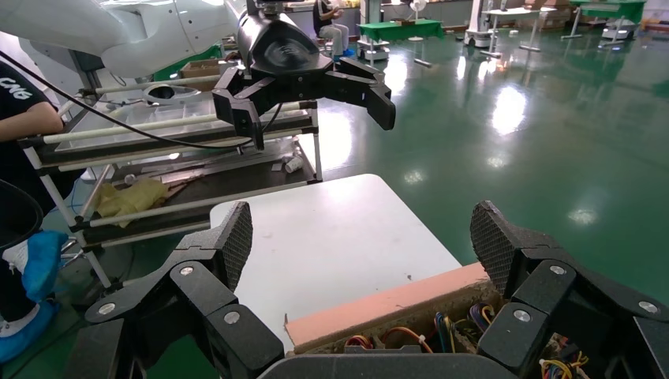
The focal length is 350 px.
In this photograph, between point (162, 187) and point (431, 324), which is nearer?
point (431, 324)

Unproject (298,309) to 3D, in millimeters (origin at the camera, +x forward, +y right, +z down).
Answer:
(737, -82, 248)

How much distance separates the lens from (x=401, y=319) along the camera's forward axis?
1.353 ft

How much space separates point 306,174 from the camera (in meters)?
1.726

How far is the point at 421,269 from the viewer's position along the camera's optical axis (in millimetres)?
820

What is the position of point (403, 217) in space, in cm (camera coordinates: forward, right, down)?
(98.6, 19.0, 6.9)

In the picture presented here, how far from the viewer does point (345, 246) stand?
0.896m

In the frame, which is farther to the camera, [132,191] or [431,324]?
[132,191]

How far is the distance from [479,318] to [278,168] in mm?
1490

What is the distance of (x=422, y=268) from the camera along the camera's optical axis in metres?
0.823

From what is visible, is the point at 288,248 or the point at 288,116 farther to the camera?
the point at 288,116

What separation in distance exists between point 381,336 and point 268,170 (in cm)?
146.7

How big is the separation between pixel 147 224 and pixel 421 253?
4.030ft

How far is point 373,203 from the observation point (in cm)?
104.4

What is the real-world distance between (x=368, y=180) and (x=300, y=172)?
26.21 inches

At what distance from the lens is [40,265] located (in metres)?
1.203

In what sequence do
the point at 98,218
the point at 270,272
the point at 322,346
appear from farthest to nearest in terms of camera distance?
the point at 98,218
the point at 270,272
the point at 322,346

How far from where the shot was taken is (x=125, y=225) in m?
1.462

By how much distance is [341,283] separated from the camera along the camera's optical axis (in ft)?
2.600

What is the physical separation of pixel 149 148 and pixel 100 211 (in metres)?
0.430

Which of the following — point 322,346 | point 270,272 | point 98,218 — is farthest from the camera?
point 98,218

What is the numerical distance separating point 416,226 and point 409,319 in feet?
1.832

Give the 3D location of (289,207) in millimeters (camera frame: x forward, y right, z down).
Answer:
(1043, -142, 42)
